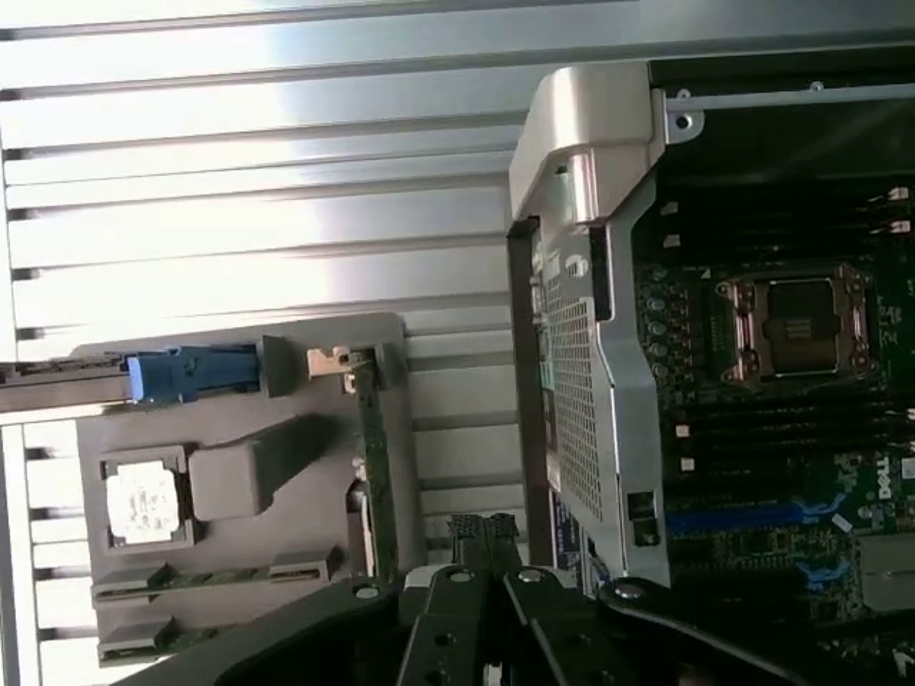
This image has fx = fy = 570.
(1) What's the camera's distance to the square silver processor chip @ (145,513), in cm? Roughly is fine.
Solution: 35 cm
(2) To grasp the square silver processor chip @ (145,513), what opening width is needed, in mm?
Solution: 45 mm
